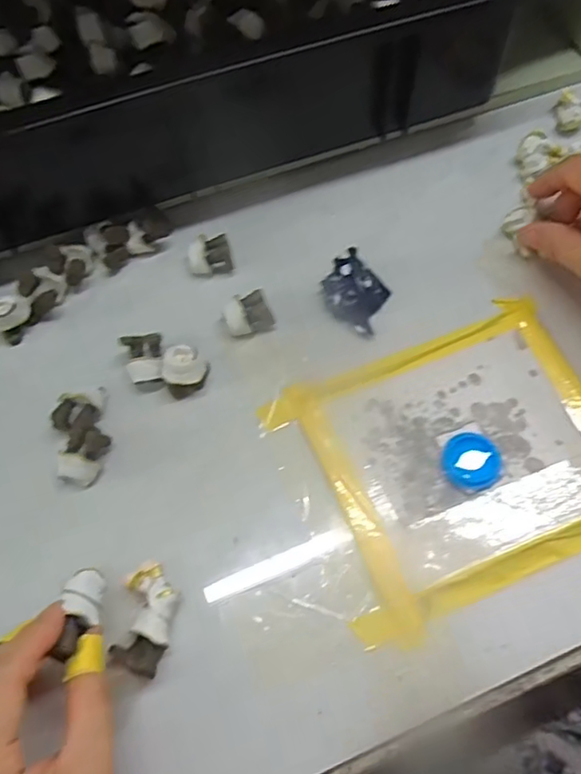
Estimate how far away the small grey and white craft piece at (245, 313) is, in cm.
34.8
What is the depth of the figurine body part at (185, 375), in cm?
33.1
